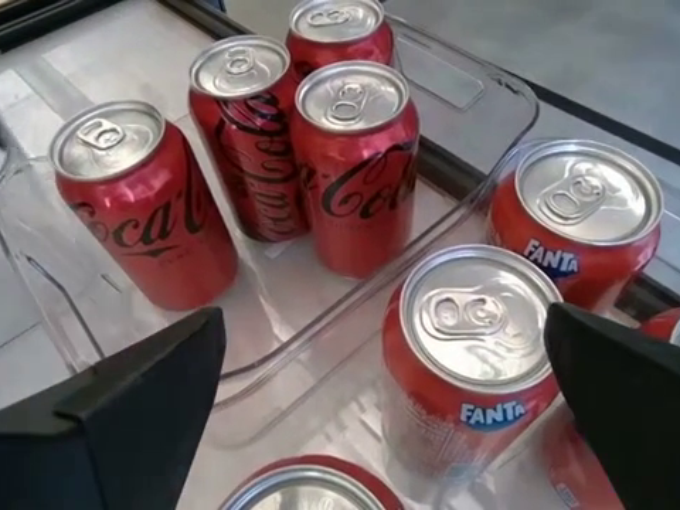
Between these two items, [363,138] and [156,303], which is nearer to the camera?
[363,138]

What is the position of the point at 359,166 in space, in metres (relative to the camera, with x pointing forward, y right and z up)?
(0.216, 0.009, 0.042)

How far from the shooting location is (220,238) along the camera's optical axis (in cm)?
27.4

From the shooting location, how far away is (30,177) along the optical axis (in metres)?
0.394

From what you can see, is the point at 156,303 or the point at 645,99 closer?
the point at 156,303

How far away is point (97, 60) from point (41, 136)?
0.122 metres

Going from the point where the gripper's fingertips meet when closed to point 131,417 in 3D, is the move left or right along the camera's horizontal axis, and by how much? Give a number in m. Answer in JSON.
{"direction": "left", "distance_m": 0.042}

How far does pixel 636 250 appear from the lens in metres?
0.171

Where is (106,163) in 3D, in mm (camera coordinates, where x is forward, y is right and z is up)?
(206, -105, 41)

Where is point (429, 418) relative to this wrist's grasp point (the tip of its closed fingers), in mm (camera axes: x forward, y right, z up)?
(52, 20, -40)

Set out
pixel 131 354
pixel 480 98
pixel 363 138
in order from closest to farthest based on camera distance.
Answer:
pixel 131 354, pixel 363 138, pixel 480 98

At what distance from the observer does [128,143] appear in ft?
0.696

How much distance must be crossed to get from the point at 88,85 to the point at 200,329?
1.571 feet

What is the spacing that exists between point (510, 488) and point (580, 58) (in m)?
2.067

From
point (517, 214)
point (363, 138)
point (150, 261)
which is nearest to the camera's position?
point (517, 214)

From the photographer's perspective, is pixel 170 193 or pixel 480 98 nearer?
pixel 170 193

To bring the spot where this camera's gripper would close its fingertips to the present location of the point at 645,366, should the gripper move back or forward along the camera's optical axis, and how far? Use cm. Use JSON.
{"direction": "back", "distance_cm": 3.3}

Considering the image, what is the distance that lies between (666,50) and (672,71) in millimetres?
147

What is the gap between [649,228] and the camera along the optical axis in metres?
0.168

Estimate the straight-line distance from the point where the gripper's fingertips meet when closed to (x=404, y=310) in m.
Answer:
0.050

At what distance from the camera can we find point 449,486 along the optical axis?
0.766ft

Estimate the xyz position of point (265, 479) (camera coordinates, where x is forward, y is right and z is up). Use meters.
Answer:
(0.132, -0.021, -0.065)

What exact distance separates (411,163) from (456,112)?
0.093 meters

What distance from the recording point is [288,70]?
23.5 centimetres

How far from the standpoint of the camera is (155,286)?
0.863ft

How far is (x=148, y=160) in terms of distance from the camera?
0.207 metres

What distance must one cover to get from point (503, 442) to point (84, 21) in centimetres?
62.7
